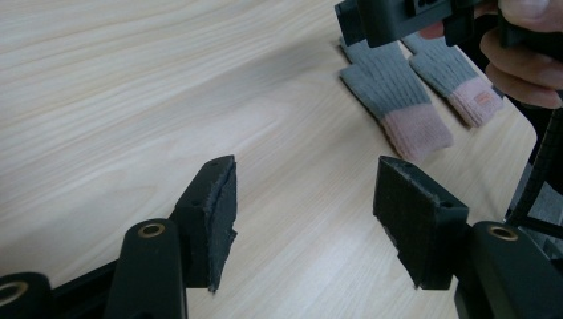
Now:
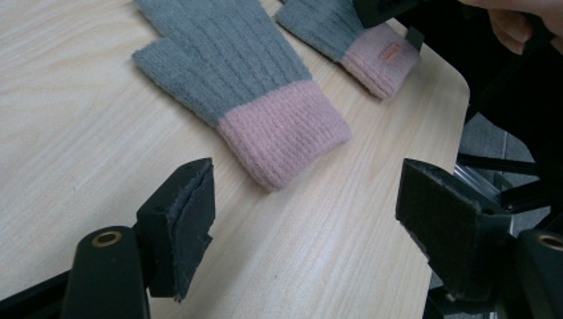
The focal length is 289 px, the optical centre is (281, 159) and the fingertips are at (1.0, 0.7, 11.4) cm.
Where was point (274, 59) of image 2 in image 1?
[410, 87]
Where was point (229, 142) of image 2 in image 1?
[387, 129]
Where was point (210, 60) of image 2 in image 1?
[378, 81]
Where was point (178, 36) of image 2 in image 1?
[361, 64]
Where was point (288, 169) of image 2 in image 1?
[421, 149]
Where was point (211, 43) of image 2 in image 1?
[378, 71]
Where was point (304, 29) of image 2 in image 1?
[427, 73]
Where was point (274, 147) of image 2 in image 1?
[413, 136]
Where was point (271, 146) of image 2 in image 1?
[412, 135]
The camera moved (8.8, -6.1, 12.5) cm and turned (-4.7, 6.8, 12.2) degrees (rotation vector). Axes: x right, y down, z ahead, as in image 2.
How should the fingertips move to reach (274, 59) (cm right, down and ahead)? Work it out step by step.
Match in image 1: (410, 87)
Lens distortion: small
Corrected for the turn = (410, 87) rotated by (4.7, -6.8, -12.2) degrees = (354, 43)
Shift in x = 354 - 274 = 80 px
Pixels from centre = 354 - 281 = 73 px
Depth = (focal length * move right - pixels from centre * move ahead) / shift = (289 * 8.8 - 73 * 12.5) / 80 = (2543.2 - 912.5) / 80 = 1630.7 / 80 = 20.4 cm
Right of the camera = (x - centre x) * depth / focal length = (274 - 281) * 20.4 / 289 = -0.5 cm
Down from the camera = (y - centre y) * depth / focal length = (59 - 159) * 20.4 / 289 = -7.1 cm
From the fingertips = (right, down, depth) - fingertips = (-0.5, -7.1, 20.4) - (1.0, 0.7, 11.4) = (-1.5, -7.8, 9.0) cm
If I closed now, would that point be between the fingertips? no
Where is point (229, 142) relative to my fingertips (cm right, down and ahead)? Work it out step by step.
Match in image 1: (387, 129)
Lens distortion: small
Corrected for the turn = (387, 129) rotated by (4.7, -6.8, -12.2) degrees = (340, 89)
Shift in x = 340 - 229 = 111 px
Pixels from centre = 340 - 281 = 59 px
Depth = (focal length * move right - pixels from centre * move ahead) / shift = (289 * 8.8 - 59 * 12.5) / 111 = (2543.2 - 737.5) / 111 = 1805.7 / 111 = 16.3 cm
Right of the camera = (x - centre x) * depth / focal length = (229 - 281) * 16.3 / 289 = -2.9 cm
Down from the camera = (y - centre y) * depth / focal length = (142 - 159) * 16.3 / 289 = -1.0 cm
From the fingertips = (right, down, depth) - fingertips = (-2.9, -1.0, 16.3) - (1.0, 0.7, 11.4) = (-3.9, -1.7, 4.9) cm
If I closed now, would that point be between the fingertips? no
